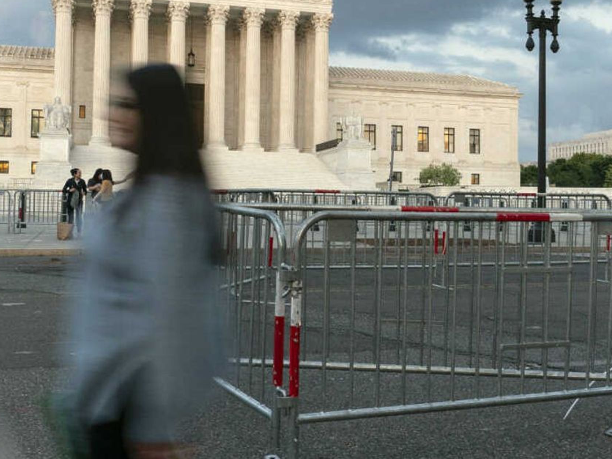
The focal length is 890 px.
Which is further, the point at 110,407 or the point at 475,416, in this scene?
the point at 475,416

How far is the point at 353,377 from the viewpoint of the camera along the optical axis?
476 cm

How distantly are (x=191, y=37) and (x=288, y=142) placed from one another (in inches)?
465

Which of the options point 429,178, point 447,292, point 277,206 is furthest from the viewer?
point 429,178

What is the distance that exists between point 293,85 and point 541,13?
42.0 m

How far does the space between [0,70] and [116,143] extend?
2703 inches

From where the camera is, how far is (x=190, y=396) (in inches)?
96.6

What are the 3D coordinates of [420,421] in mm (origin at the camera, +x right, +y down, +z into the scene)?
(670, 1118, 5289)

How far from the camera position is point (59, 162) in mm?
46981

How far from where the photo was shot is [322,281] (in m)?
5.51

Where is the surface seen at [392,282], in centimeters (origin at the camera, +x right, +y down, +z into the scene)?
(46, 28, 475)

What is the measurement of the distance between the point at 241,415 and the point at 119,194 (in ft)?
9.95

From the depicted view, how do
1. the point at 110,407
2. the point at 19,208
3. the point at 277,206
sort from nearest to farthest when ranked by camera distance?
1. the point at 110,407
2. the point at 277,206
3. the point at 19,208

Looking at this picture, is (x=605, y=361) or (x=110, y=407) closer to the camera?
(x=110, y=407)

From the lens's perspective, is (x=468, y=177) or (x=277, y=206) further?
(x=468, y=177)

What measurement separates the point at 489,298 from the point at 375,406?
0.84m

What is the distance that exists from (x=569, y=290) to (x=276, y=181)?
160ft

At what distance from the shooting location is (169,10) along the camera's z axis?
5947cm

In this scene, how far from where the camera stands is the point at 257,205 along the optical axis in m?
5.36

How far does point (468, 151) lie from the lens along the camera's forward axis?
78.4 m

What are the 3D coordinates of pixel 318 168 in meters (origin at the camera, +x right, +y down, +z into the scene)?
(0.76, -3.86, 55.84)

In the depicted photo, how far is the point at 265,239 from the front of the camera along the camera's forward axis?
16.0 feet

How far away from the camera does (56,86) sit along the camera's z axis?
191 feet
